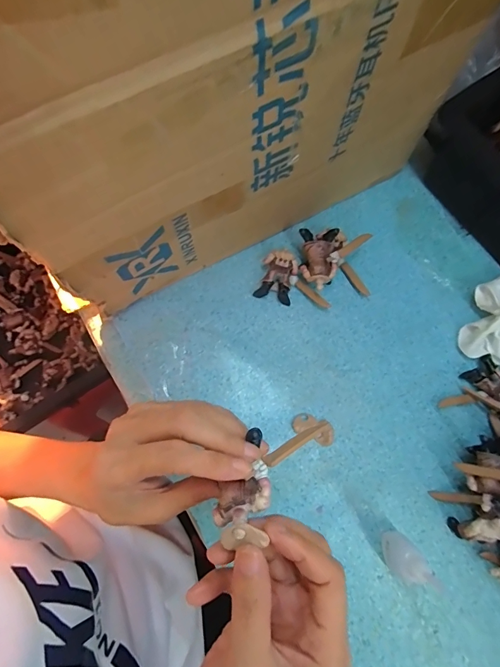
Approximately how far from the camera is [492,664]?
0.994 feet

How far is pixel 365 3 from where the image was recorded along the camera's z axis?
0.685 ft

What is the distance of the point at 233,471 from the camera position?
7.49 inches

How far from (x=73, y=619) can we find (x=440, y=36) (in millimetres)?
457

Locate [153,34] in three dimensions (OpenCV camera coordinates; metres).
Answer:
(-0.041, -0.129, 0.175)

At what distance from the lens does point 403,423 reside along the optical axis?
1.188 ft

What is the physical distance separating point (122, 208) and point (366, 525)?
336 millimetres

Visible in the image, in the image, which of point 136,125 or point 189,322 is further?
point 189,322

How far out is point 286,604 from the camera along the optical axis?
0.192 meters

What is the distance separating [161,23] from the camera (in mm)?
173

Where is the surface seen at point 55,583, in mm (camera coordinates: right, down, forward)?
(-124, 163, 237)

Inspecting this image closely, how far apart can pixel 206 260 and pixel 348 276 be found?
0.152 meters

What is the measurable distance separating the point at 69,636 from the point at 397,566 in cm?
24.4

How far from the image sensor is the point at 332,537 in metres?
0.332

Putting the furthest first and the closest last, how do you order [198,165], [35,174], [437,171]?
1. [437,171]
2. [198,165]
3. [35,174]

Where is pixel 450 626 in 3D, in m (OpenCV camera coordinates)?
(0.183, 0.267, 0.311)

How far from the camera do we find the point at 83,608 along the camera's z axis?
0.245 metres

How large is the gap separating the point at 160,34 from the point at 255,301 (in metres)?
0.246

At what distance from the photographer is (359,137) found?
1.069 feet

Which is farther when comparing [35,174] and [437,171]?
[437,171]

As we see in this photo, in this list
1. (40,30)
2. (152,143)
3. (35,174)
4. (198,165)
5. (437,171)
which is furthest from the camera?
(437,171)

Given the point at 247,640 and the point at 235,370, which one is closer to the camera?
the point at 247,640

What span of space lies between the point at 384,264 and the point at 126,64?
312 mm
